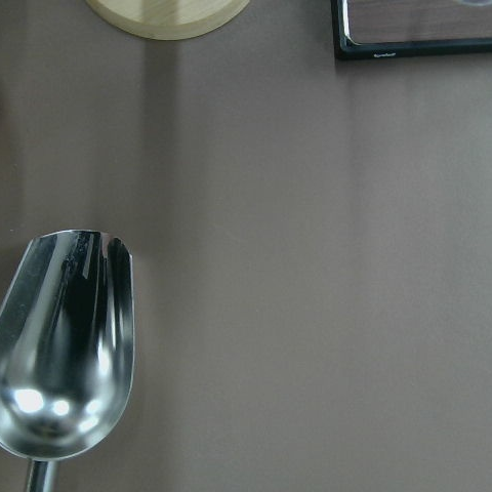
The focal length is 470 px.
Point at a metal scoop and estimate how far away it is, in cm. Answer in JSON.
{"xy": [56, 349], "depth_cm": 31.2}
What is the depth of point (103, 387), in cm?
31.3
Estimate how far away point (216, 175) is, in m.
0.341
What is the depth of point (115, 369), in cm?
31.4
